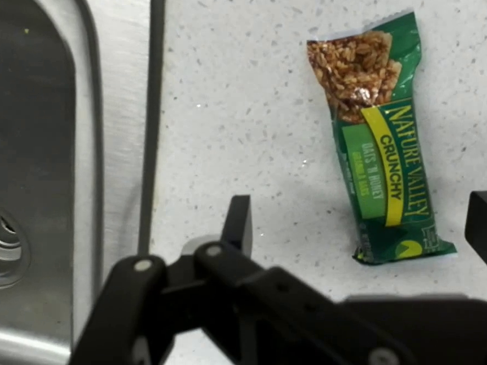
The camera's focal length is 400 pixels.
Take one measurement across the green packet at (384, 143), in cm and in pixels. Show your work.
Physical span ≈ 12.1 cm
Endpoints: (360, 33), (410, 257)
Apparent span = sqrt((410 - 360)^2 + (257 - 33)^2) = 230 px
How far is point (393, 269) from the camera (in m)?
0.246
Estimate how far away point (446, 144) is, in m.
0.215
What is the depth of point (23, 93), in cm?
36.1
